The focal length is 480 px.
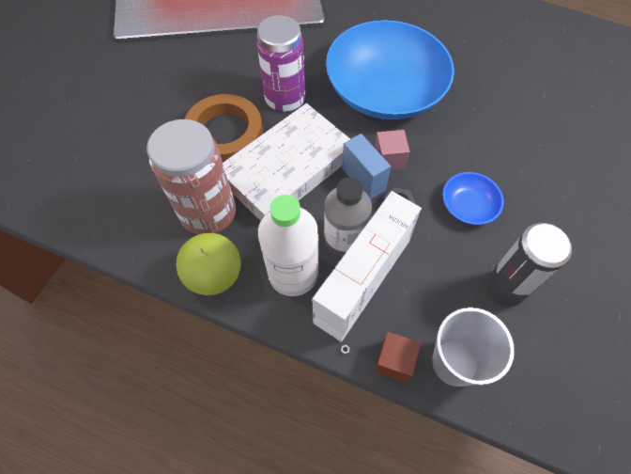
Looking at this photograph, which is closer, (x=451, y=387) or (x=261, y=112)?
(x=451, y=387)

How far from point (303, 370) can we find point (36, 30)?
1.059 m

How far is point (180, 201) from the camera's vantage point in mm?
575

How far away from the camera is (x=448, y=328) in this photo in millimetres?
540

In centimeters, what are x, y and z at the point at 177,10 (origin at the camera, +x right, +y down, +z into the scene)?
(-23.5, -38.8, 84.0)

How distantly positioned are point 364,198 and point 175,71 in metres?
0.427

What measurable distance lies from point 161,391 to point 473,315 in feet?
3.796

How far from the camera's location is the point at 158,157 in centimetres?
52.8

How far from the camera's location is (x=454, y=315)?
0.515 metres

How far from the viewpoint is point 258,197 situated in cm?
64.4

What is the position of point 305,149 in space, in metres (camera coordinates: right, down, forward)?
(-0.013, -0.124, 0.679)

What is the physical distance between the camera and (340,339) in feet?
1.894

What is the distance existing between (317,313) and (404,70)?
45.6 centimetres

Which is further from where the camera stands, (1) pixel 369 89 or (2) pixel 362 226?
(1) pixel 369 89

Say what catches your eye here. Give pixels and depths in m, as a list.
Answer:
- block (392, 148): 0.670 m
- bowl (390, 69): 0.788 m
- box (364, 266): 0.533 m

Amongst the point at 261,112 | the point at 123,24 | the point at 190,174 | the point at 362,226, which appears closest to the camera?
the point at 190,174

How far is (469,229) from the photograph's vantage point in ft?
2.152

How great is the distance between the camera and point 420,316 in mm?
600
